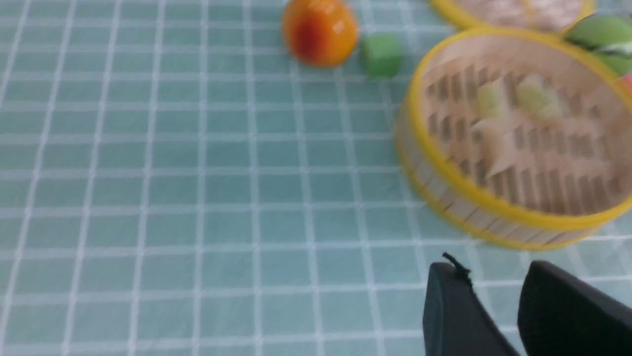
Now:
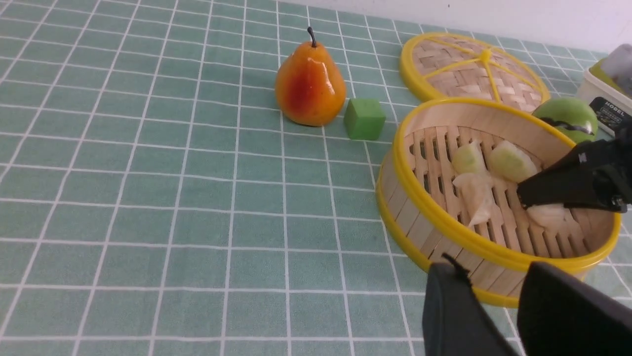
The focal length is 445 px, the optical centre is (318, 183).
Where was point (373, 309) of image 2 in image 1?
[391, 263]
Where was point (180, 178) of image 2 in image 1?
[199, 143]
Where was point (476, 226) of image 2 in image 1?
[496, 175]
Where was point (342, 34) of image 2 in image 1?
out of view
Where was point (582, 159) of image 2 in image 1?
moved
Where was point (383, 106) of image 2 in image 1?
[400, 36]
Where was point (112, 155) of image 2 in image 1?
[131, 123]
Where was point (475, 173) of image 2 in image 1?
[497, 117]
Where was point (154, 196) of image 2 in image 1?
[176, 164]
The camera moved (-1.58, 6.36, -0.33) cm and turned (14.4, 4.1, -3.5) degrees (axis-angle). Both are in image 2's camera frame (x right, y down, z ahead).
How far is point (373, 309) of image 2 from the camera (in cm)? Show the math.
Same point in image 1: (391, 263)
Lens distortion: small
Without the rotation = (391, 263) rotated by (-14.4, -4.1, 3.5) degrees = (354, 389)
Shift in y = 389 - 309 = 80 px
Pixels from centre = 389 - 183 = 206 px
Depth = (focal length * move down - pixels from centre * move ahead) / shift = (445 * 6.36 - 206 * (-0.33)) / 80 = (2830.2 - (-67.98)) / 80 = 2898.18 / 80 = 36.2 cm
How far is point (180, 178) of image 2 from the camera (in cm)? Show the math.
Same point in image 1: (199, 143)
Lens distortion: small
Without the rotation = (199, 143) rotated by (-14.4, -4.1, 3.5) degrees = (162, 247)
Shift in y = 247 - 178 = 69 px
Pixels from centre = 247 - 183 = 64 px
Depth = (focal length * move down - pixels from centre * move ahead) / shift = (445 * 6.36 - 64 * (-0.33)) / 69 = (2830.2 - (-21.12)) / 69 = 2851.32 / 69 = 41.3 cm
